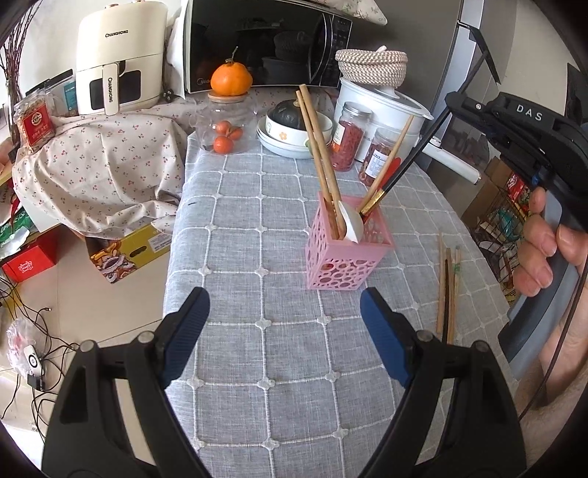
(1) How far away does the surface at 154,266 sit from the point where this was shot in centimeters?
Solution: Approx. 58.9 cm.
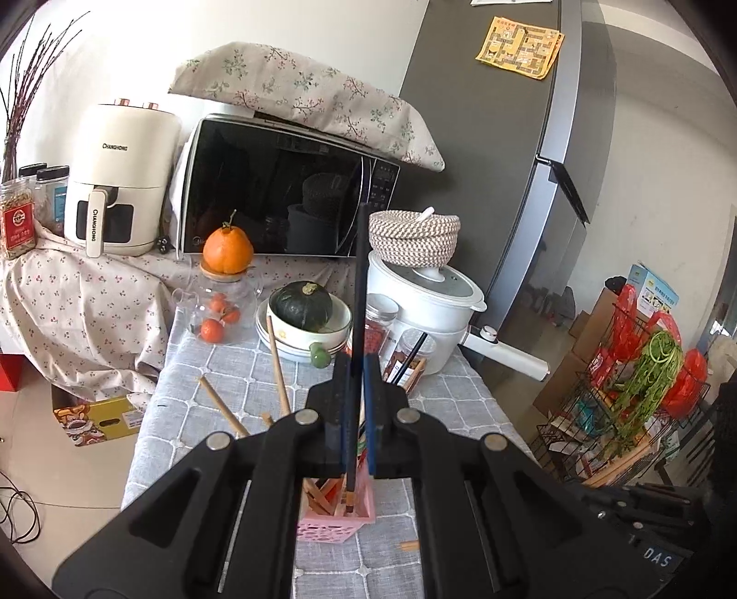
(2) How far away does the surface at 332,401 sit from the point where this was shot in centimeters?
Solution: Approx. 8.3 cm.
